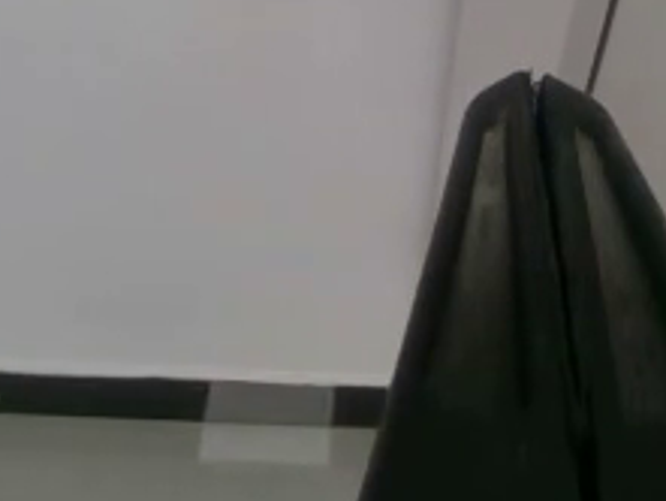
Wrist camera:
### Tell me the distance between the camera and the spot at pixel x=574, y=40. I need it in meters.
approx. 0.268 m

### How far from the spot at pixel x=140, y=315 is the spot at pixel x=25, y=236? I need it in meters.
approx. 0.130 m

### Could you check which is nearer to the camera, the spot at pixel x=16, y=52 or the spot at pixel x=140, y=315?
the spot at pixel x=16, y=52

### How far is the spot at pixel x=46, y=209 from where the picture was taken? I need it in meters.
approx. 0.795 m

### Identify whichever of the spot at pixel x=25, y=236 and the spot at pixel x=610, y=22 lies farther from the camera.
the spot at pixel x=25, y=236

